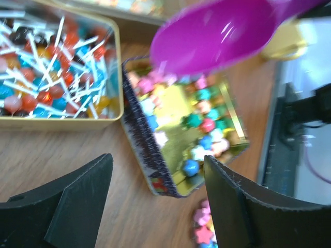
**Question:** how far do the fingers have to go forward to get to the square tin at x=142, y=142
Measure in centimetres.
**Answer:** 6.4 cm ahead.

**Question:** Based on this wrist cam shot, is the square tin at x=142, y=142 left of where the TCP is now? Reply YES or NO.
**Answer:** YES

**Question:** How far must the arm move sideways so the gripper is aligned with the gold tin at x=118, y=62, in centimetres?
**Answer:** Roughly 4.6 cm to the left for the gold tin at x=118, y=62.

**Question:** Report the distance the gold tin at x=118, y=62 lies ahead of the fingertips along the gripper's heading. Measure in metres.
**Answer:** 0.118 m or so.

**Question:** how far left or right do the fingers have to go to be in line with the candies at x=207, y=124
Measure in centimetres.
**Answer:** Looks like 7.2 cm to the right.

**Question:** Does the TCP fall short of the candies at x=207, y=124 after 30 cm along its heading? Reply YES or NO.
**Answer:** NO

